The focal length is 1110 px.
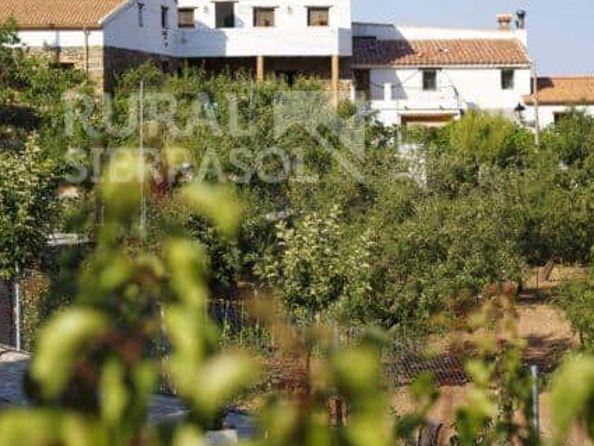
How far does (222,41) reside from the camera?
43.8 meters

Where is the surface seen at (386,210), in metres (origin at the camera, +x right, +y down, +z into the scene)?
(1.40, -0.21, 17.67)

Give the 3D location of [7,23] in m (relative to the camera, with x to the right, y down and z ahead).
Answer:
(-8.10, -5.58, 30.34)

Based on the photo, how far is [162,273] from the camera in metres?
1.45

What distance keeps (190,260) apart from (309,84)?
2867 centimetres

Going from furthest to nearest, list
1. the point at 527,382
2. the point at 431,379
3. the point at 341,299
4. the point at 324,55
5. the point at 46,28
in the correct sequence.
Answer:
the point at 324,55 → the point at 46,28 → the point at 341,299 → the point at 527,382 → the point at 431,379

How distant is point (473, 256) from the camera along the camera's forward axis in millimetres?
16374

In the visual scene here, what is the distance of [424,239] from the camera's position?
1622cm

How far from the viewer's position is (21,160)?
16670 millimetres

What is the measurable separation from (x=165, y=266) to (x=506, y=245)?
15958mm

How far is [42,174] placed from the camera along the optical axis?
16.4 metres

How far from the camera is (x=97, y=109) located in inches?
1130

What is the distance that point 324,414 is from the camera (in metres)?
1.46

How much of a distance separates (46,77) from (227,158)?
37.3ft

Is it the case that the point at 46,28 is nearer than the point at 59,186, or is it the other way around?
the point at 59,186

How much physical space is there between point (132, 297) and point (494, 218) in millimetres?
16120

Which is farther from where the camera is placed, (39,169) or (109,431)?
(39,169)

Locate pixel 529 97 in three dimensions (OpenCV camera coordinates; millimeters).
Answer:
(9713, -5307, 47182)

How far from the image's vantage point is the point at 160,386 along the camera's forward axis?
42.1 ft

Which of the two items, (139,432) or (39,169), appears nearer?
(139,432)

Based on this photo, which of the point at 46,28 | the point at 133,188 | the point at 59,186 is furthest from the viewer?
the point at 46,28

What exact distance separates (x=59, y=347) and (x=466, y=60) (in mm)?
46170

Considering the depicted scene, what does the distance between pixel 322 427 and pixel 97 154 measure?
877mm
